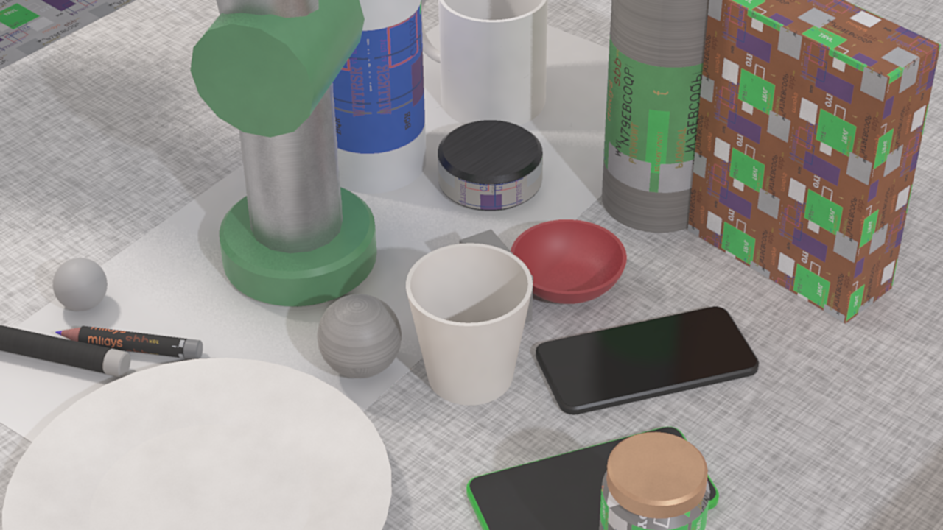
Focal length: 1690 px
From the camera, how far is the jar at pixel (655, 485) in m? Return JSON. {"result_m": 0.98}
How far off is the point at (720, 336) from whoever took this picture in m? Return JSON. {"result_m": 1.22}
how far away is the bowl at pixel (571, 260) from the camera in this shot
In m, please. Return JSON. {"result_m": 1.30}
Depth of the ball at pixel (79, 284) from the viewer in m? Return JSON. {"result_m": 1.24}
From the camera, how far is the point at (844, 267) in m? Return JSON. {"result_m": 1.22}
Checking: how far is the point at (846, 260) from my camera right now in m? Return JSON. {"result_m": 1.21}
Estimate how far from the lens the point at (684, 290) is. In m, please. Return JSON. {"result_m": 1.27}
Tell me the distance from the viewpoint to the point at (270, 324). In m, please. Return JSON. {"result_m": 1.25}
